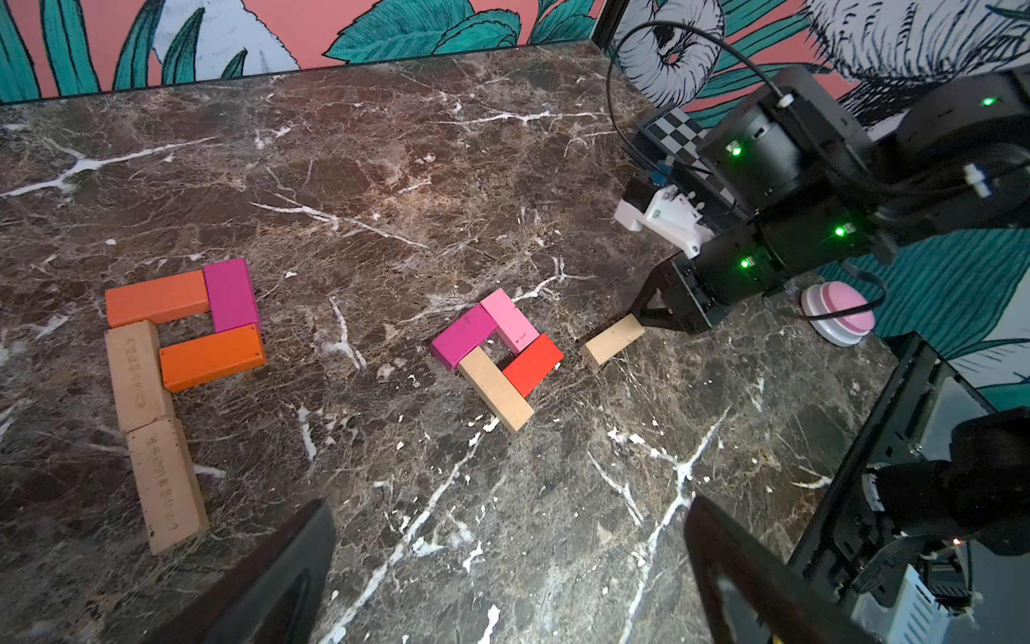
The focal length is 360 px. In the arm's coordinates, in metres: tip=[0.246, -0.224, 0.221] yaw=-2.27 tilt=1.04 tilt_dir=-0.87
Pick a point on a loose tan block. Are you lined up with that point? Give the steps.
Loose tan block: pixel (612, 342)
Going straight down, the gripper lands at: (429, 537)
Offset right in the image ≈ 0.167 m
Offset up in the image ≈ 0.163 m
Image right, in the arm's axes = (cos(yaw), sin(yaw)) = (cos(-2.27), sin(-2.27)) = (-0.644, -0.765)
Image up, in the arm's axes = (-sin(yaw), cos(yaw)) = (0.765, -0.644)
Move = offset right · image right + offset up · image up = 0.167 · (-0.644, -0.765) + 0.163 · (0.765, -0.644) = (0.017, -0.233) m
Target = tip + move = (0.246, -0.224) + (0.017, -0.233) = (0.263, -0.457) m
Length of the move = √(0.017² + (-0.233)²) = 0.234 m
Lined up (within 0.02 m)? 0.234 ≥ 0.02, so no
